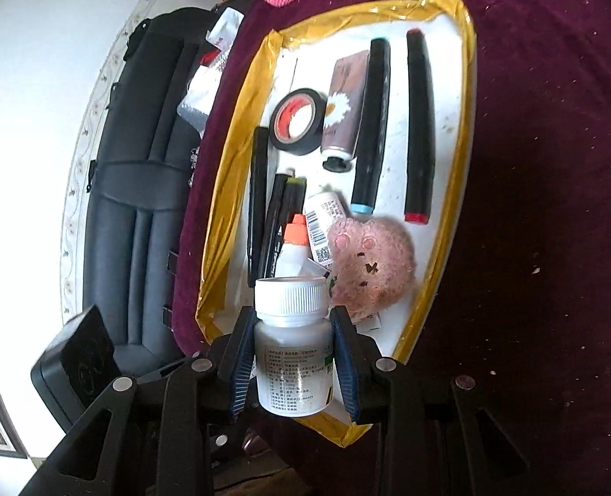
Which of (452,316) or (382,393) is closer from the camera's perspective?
(382,393)

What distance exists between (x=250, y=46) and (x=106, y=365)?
0.404 meters

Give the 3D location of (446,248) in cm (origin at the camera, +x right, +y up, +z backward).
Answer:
(6.7, 0.0, -11.6)

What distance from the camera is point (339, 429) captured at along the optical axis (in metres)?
0.144

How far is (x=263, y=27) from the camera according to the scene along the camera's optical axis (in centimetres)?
28.4

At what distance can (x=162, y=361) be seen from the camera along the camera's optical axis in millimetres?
1002

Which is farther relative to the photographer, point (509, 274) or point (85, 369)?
point (509, 274)

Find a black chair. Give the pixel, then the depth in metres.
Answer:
(139,201), 0.911 metres

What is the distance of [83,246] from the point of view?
942 millimetres

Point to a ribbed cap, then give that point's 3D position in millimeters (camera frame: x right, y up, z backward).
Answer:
(292, 298), at (-5, -18, -98)

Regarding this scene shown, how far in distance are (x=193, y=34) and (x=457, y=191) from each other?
1.357 meters

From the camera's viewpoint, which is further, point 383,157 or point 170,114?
point 170,114

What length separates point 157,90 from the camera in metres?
0.873

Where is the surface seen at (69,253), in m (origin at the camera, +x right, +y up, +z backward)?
(-1.087, -0.032, -0.897)

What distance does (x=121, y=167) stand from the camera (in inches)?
34.21

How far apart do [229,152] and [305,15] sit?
0.677 feet

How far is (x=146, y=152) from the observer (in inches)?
35.46

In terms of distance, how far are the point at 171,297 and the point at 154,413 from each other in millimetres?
1070

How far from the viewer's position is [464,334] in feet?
0.431
